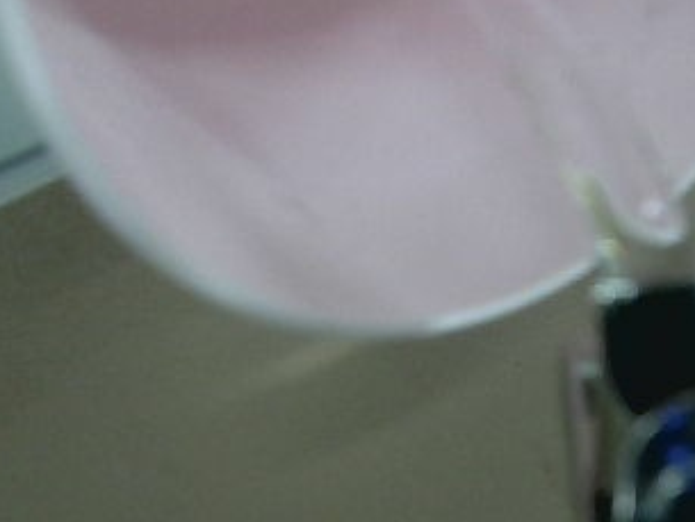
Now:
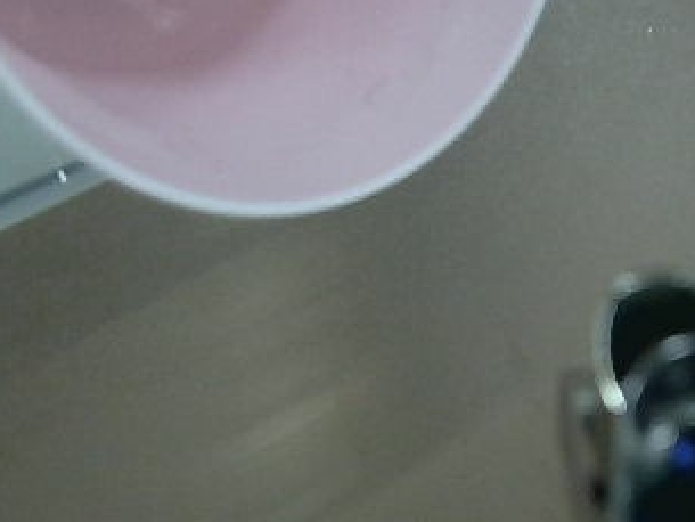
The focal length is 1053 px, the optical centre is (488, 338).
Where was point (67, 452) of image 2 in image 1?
[100, 381]
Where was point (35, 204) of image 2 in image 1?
hidden
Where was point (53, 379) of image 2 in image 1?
[87, 307]
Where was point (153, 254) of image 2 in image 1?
hidden
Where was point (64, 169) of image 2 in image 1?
hidden
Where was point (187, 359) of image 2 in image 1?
hidden
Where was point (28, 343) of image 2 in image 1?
[61, 269]
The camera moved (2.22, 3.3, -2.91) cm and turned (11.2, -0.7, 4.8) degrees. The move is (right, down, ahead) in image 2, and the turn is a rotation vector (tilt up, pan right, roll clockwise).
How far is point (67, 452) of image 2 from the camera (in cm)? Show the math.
Match in image 1: (100, 381)
Lens distortion: small
Corrected for the turn = (100, 381) rotated by (-11.2, 0.7, -4.8) degrees = (117, 624)
Shift in y = 624 - 452 = 172 px
Pixels from centre = 624 - 338 = 286 px
Depth = (focal length · move down - pixels from centre · move ahead) / shift = (1053 · 3.3 - 286 · (-2.91)) / 172 = (3474.9 - (-832.26)) / 172 = 4307.16 / 172 = 25.0 cm
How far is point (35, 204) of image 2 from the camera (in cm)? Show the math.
Match in image 1: hidden, so can't triangulate
Depth by eye ≈ 19.1 cm
